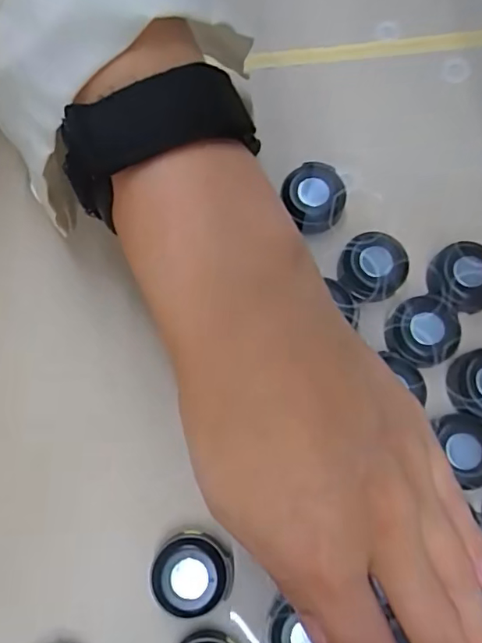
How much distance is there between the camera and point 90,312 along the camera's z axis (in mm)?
230

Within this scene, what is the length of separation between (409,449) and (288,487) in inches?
1.73

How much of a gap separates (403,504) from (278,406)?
5.3 centimetres

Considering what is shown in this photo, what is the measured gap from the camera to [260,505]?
0.150 metres

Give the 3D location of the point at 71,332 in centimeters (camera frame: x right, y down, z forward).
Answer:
(-7.6, 0.5, 23.0)

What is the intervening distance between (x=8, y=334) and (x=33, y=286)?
0.024 metres

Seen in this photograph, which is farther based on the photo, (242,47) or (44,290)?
(44,290)

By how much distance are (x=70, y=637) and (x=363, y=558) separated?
0.123 meters

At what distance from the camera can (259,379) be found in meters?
0.142

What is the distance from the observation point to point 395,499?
0.156 meters

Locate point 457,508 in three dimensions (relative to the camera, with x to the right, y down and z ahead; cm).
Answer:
(7.6, 6.5, 17.9)

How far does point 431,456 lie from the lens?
175mm

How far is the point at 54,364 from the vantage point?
22.9 cm

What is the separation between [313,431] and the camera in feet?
0.480

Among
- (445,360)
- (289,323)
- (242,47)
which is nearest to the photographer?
(289,323)

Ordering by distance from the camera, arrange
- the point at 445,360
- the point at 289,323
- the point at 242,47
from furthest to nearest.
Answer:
the point at 445,360
the point at 242,47
the point at 289,323

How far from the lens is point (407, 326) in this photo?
0.700ft

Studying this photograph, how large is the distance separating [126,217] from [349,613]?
136 mm

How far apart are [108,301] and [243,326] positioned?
112 mm

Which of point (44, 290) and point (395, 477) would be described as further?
point (44, 290)

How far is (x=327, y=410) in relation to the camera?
147 mm

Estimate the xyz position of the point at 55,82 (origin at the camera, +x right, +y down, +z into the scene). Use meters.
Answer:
(-0.054, -0.070, 0.149)

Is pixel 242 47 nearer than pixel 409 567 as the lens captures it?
No
